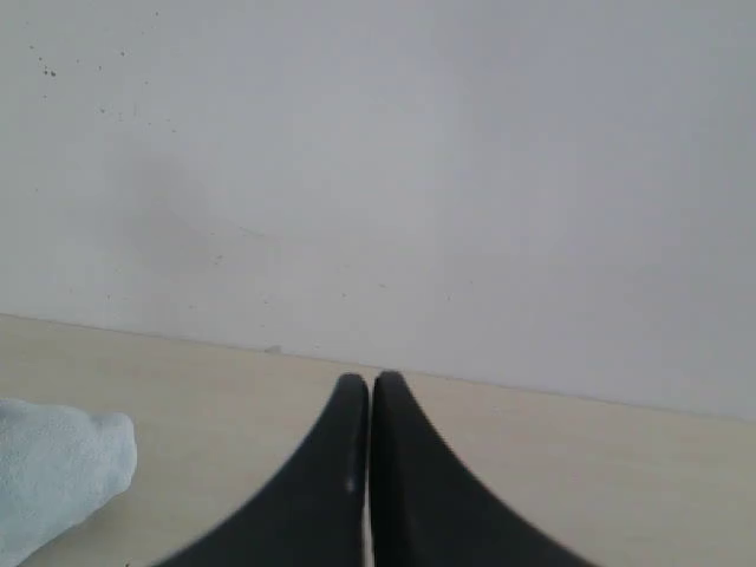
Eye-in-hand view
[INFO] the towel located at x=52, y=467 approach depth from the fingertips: 202mm
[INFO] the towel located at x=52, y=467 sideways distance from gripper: left: 201mm
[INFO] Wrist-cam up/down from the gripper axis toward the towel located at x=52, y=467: down
